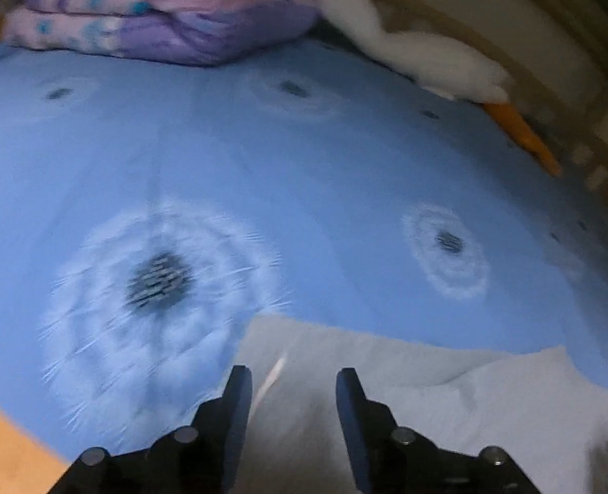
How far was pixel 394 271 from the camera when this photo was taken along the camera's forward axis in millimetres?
279

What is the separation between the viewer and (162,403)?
0.146m

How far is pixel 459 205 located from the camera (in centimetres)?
39.8

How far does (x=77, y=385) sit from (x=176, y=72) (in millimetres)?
456

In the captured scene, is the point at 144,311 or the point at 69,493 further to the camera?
the point at 144,311

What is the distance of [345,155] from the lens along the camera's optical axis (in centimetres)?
37.4

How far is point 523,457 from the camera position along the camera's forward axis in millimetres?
184

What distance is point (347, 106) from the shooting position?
476 mm

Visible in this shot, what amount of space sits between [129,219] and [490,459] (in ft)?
0.871

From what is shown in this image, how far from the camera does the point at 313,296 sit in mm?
232

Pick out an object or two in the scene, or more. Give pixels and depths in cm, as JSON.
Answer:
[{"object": "pants", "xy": [483, 406], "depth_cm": 20.7}]

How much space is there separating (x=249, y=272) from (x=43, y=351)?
160mm

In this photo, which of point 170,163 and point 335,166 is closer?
point 170,163

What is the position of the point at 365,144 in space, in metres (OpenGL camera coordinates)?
(0.083, 0.142, -0.408)

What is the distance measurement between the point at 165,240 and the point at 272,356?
0.119m

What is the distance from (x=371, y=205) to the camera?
32.7 centimetres

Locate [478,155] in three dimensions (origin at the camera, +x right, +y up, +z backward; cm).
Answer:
(36.7, 20.7, -57.2)

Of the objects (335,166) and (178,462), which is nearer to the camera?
(178,462)
